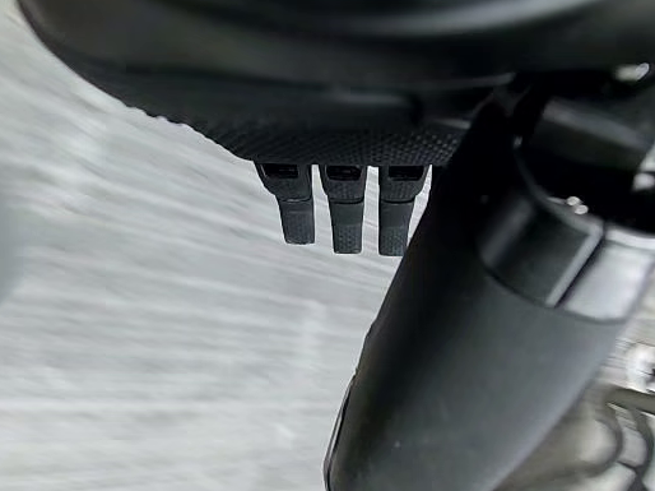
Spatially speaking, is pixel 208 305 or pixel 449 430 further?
pixel 208 305

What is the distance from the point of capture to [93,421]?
0.552 meters

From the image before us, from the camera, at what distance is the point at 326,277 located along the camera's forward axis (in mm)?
763

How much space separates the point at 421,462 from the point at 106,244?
0.604 metres

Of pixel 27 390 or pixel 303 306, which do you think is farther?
pixel 303 306

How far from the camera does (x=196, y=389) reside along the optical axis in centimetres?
62.6

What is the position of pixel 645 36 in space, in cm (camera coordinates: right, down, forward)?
(3.4, -2.2, 3.8)

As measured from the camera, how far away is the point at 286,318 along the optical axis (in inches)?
28.02

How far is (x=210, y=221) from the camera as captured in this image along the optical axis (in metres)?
0.650

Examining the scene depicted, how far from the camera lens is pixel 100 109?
580 mm

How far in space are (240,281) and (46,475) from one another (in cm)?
36.2

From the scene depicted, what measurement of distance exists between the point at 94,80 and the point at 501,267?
6.2 centimetres

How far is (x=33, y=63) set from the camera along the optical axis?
54.2 cm

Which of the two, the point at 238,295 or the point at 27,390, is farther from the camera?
the point at 238,295

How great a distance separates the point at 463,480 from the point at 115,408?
630 millimetres

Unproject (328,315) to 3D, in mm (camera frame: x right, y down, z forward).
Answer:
(4, 141, 759)

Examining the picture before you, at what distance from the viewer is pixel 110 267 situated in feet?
1.882

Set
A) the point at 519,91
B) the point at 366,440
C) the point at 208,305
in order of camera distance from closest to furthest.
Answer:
the point at 519,91 < the point at 366,440 < the point at 208,305

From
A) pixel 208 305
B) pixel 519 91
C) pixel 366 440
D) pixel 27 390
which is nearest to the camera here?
pixel 519 91

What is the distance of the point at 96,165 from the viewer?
1.881 feet

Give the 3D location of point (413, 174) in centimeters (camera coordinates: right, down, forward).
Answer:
(2.7, -2.2, 11.5)

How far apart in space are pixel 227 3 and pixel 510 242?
4.2 cm

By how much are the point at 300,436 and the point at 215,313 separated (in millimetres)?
295
